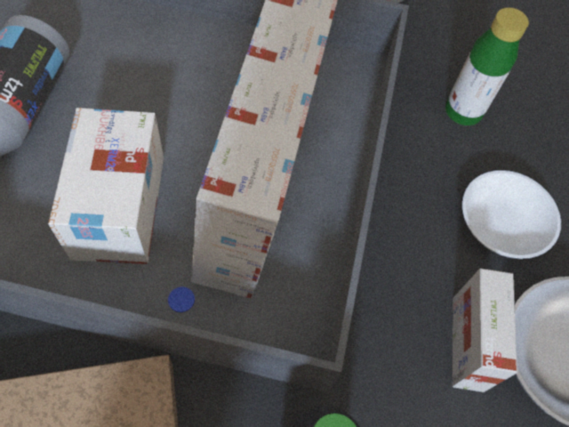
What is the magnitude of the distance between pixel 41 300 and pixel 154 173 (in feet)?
0.516

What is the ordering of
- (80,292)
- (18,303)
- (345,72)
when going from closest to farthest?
(18,303) → (80,292) → (345,72)

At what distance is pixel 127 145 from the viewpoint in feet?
1.746

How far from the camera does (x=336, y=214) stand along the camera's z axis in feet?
1.968

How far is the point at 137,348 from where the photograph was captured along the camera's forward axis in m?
0.527

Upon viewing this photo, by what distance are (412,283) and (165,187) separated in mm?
259

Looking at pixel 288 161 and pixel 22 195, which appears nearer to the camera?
pixel 288 161

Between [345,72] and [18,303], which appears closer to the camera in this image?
[18,303]

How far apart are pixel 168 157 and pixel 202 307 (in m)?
0.165

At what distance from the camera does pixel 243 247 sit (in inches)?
18.04

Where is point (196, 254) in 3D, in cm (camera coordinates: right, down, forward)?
(-7.2, 3.4, 49.2)

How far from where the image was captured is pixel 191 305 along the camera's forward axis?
1.784 ft

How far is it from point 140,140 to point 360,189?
0.225 metres

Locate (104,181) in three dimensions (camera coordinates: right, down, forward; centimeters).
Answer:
(-15.3, -2.8, 51.4)

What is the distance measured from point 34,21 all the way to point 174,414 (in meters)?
0.408

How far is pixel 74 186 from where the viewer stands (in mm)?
509

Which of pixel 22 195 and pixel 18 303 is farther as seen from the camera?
pixel 22 195

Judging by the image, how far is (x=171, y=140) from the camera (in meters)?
0.627

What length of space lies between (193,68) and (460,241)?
0.344m

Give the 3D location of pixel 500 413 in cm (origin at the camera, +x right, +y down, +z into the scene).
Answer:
(18.7, 17.3, 52.2)

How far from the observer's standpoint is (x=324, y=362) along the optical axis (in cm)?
45.7

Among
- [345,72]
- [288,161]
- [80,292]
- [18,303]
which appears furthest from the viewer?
[345,72]

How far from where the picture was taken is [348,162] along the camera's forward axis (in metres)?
0.630
